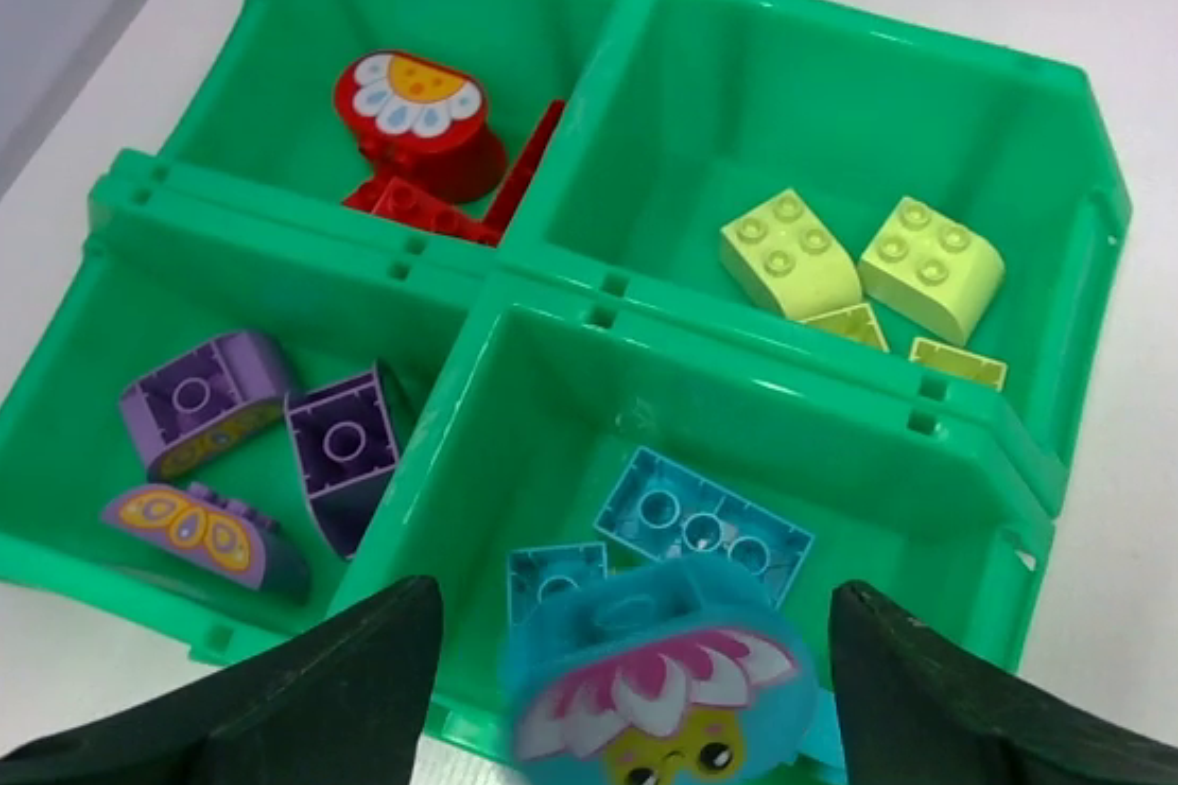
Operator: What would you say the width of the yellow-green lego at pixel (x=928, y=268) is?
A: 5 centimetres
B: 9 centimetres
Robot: A: 5 centimetres
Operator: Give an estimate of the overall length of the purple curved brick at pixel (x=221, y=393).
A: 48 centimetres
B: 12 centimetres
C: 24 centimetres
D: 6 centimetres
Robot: D: 6 centimetres
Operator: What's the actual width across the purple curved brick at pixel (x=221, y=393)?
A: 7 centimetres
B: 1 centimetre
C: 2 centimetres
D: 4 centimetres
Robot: D: 4 centimetres
